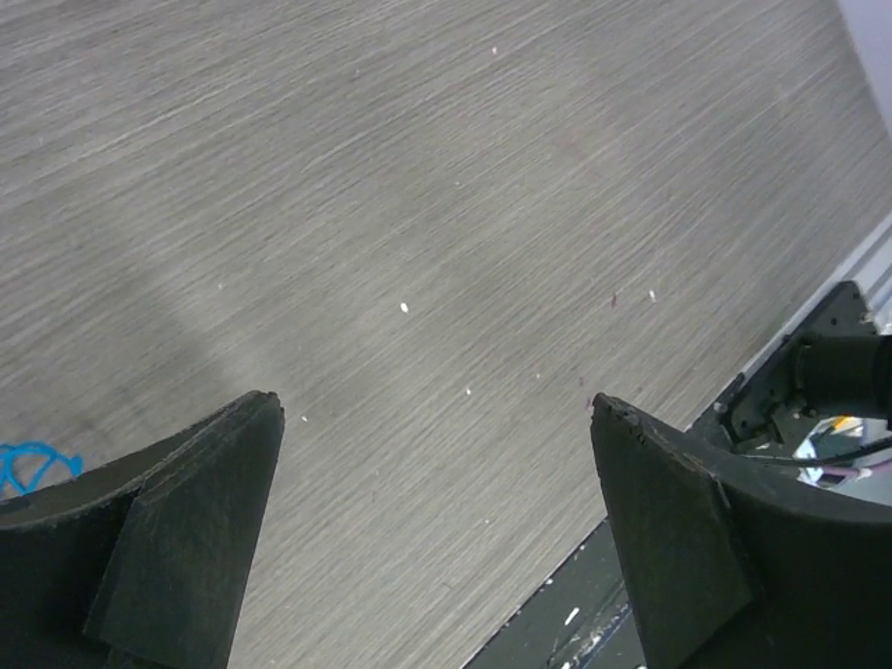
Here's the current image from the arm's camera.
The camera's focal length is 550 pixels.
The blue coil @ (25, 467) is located 19.7 centimetres from the end effector's fingertips.
